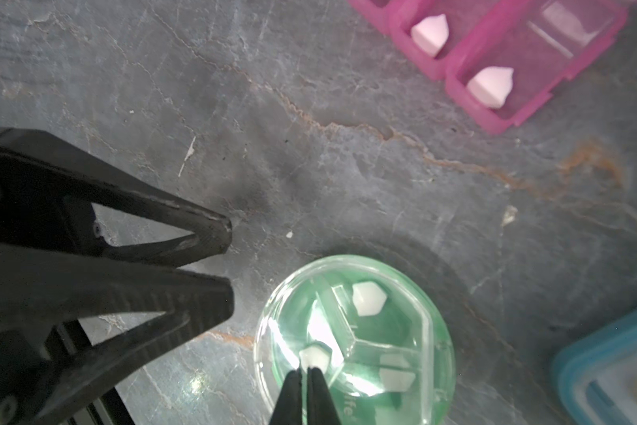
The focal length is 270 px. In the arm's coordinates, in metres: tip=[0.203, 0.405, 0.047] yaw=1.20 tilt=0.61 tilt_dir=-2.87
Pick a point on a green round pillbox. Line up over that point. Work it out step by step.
Green round pillbox: pixel (379, 323)
Where the gripper would land: (321, 361)
Error right in the picture: about 0.023 m
Error up in the picture: about 0.018 m
Picture right, in the arm's axes = (cos(yaw), sin(yaw)) = (cos(1.20), sin(1.20)) = (0.362, 0.932)
Picture up, in the arm's axes = (-sin(yaw), cos(yaw)) = (-0.932, 0.362)
Move = error right * picture right + error up * picture up = 0.023 * (0.362, 0.932) + 0.018 * (-0.932, 0.362) = (-0.008, 0.028) m
New position = tip + move = (0.203, 0.405) + (-0.008, 0.028) = (0.195, 0.433) m
Length of the move = sqrt((-0.008)^2 + 0.028^2) = 0.029 m
Lined up before moving (within 0.02 m)? 0.029 >= 0.02, so no
